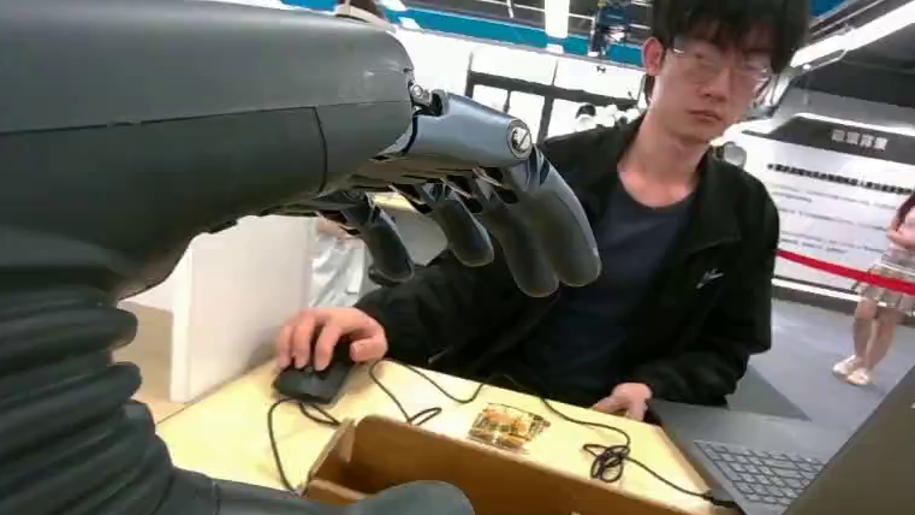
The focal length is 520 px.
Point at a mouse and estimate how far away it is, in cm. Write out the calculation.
Position in the image: (303, 384)
Edges: (284, 396), (352, 365)
Apparent size = √((352 − 284)² + (396 − 365)²) = 75 px
Physical size ≈ 7.1 cm
Distance from the camera = focal length × physical size / apparent size = 520 × 7.1 / 75 = 49.2 cm
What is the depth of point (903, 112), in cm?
470.3
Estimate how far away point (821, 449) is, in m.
0.574
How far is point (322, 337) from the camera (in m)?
0.502
